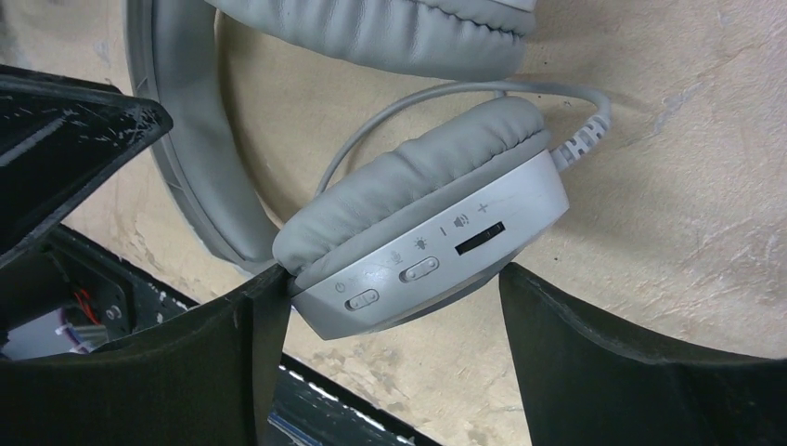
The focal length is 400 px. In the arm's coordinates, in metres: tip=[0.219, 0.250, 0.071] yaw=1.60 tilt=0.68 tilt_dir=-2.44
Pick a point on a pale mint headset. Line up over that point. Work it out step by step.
Pale mint headset: pixel (446, 39)
Going straight down, the gripper lands at: (396, 270)
Offset right in the image ≈ 0.019 m
Offset up in the image ≈ 0.076 m
Image right, in the arm's axes = (cos(yaw), sin(yaw)) = (cos(1.60), sin(1.60)) = (-0.029, 1.000)
Image up, in the arm's axes = (-sin(yaw), cos(yaw)) = (-1.000, -0.029)
Move = offset right × image right + offset up × image up = 0.019 × (-0.029, 1.000) + 0.076 × (-1.000, -0.029) = (-0.077, 0.017) m
Goal = tip + move = (0.219, 0.250) + (-0.077, 0.017) = (0.142, 0.267) m
Length of the move = √((-0.077)² + 0.017²) = 0.079 m
Lined up before the move (within 0.02 m)? 0.079 ≥ 0.02, so no
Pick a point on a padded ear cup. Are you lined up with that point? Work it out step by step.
Padded ear cup: pixel (421, 177)
Going straight down, the gripper lands at: (396, 270)
Offset right in the image ≈ 0.017 m
Offset up in the image ≈ 0.041 m
Image right, in the arm's axes = (cos(yaw), sin(yaw)) = (cos(1.60), sin(1.60)) = (-0.029, 1.000)
Image up, in the arm's axes = (-sin(yaw), cos(yaw)) = (-1.000, -0.029)
Move = offset right × image right + offset up × image up = 0.017 × (-0.029, 1.000) + 0.041 × (-1.000, -0.029) = (-0.041, 0.016) m
Goal = tip + move = (0.219, 0.250) + (-0.041, 0.016) = (0.178, 0.266) m
Length of the move = √((-0.041)² + 0.016²) = 0.044 m
Lined up (within 0.02 m)? 0.044 ≥ 0.02, so no
